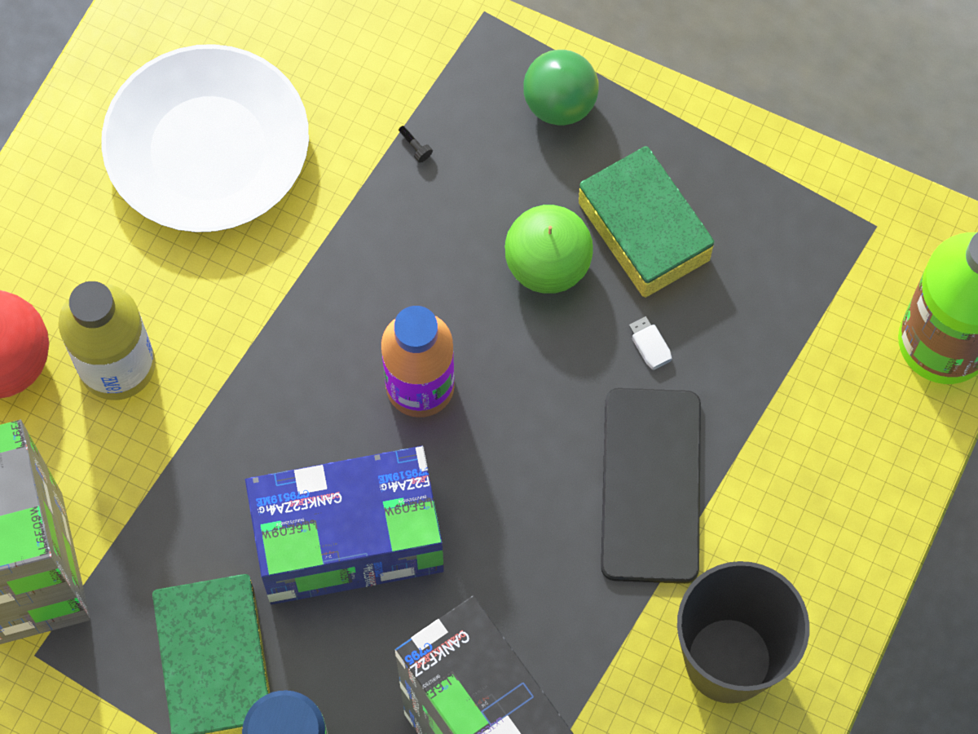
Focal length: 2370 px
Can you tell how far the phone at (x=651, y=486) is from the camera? Approximately 1.69 m.
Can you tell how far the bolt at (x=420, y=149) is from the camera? Approximately 1.78 m.
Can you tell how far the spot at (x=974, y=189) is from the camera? Approximately 2.18 m.
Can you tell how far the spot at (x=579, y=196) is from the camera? Approximately 1.77 m.
